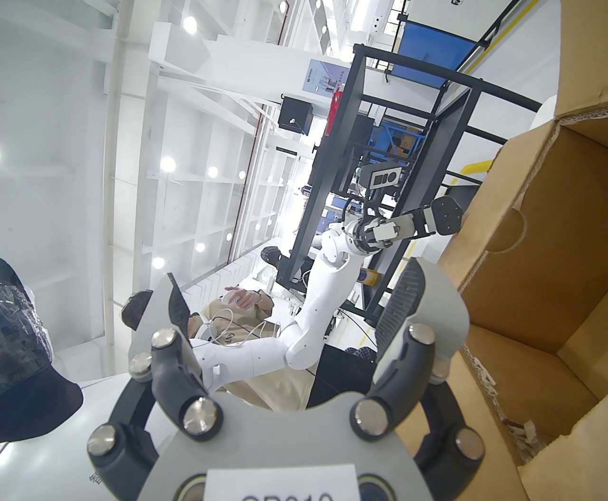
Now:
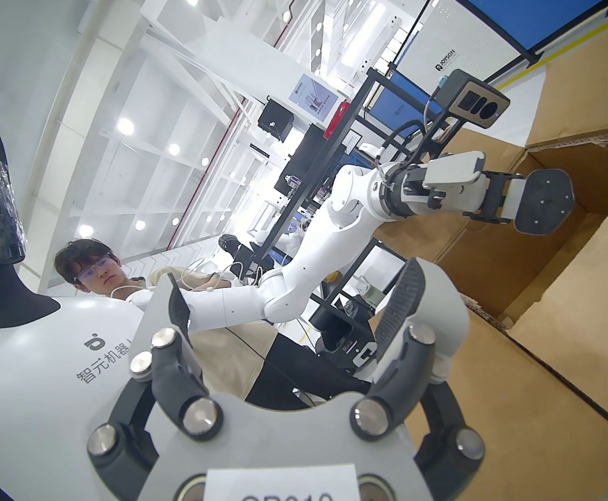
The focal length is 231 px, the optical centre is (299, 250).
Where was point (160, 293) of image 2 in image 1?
on the gripper
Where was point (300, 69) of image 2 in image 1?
[307, 55]
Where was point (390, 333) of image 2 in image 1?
on the gripper
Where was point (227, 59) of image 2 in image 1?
[236, 72]
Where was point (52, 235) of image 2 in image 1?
[132, 273]
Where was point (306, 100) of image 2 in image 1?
[320, 85]
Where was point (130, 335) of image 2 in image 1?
hidden
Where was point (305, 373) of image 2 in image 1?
[361, 388]
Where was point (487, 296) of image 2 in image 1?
[546, 329]
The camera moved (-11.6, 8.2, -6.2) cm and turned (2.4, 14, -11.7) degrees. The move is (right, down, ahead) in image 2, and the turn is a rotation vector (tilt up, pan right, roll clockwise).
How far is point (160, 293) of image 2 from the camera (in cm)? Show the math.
In image 1: it moves with the camera, so can't triangulate
Depth by eye ~ 10.0 cm
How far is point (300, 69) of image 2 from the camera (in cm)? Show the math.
In image 1: (307, 55)
Lens distortion: too large to triangulate
Depth by eye ~ 318.1 cm
